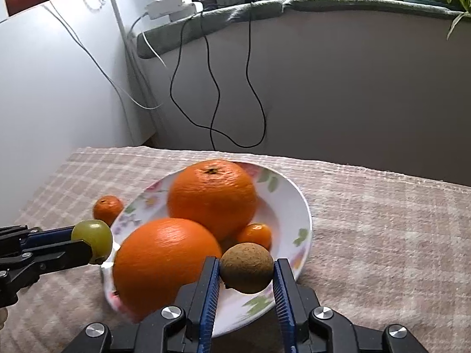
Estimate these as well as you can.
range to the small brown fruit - 11 centimeters
